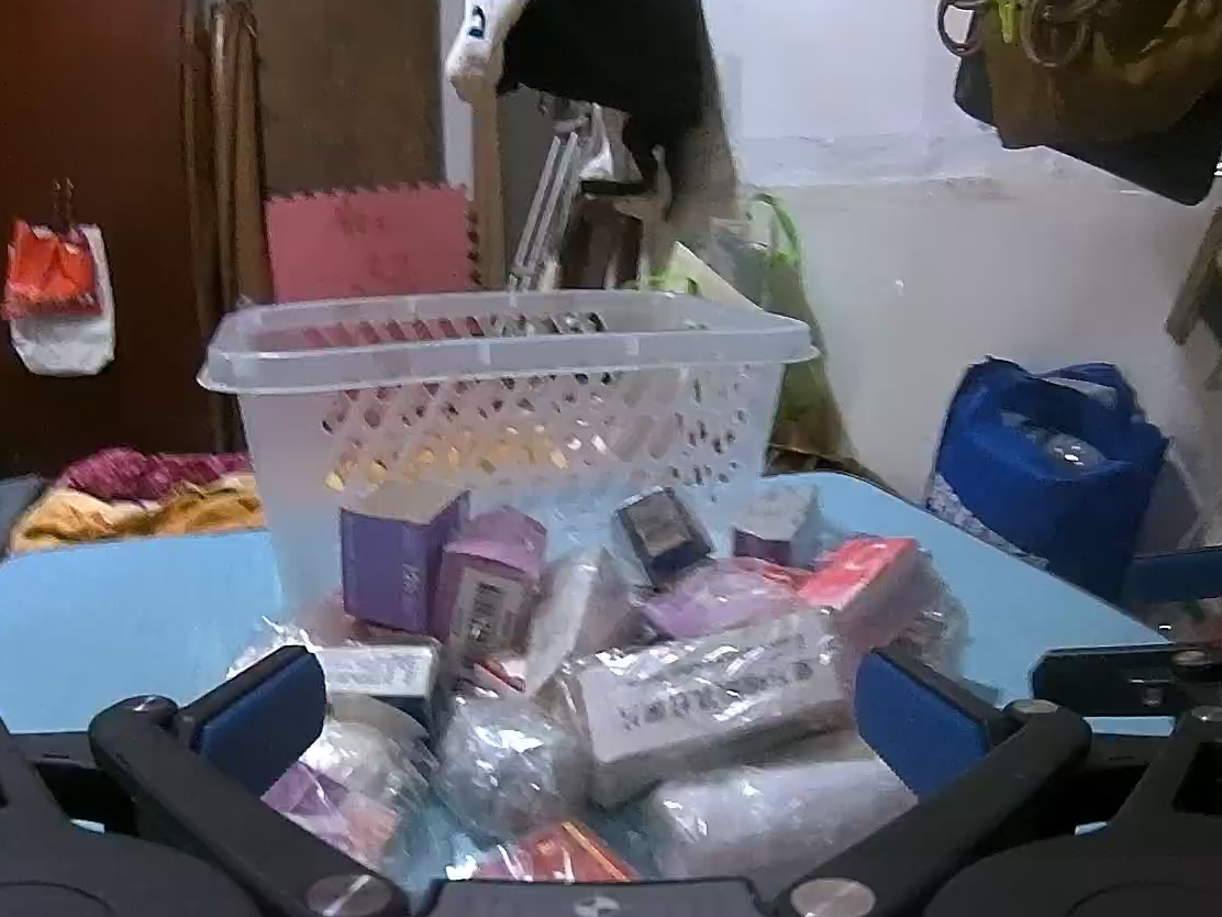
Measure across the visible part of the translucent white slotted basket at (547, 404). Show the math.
Physical span ≈ 26.2 cm
Edge pixels: (253, 460), (812, 356)
Apparent span = sqrt((812 - 253)^2 + (460 - 356)^2) = 569 px
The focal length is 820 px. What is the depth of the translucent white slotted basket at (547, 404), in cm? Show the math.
Distance from the camera = focal length * physical span / apparent span = 820 * 26.2 / 569 = 37.8 cm
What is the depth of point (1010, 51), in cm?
52.7
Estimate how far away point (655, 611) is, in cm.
27.9
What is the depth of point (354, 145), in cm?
275.5
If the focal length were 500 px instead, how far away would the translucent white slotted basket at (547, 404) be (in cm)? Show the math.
Distance from the camera = focal length * physical span / apparent span = 500 * 26.2 / 569 = 23.0 cm
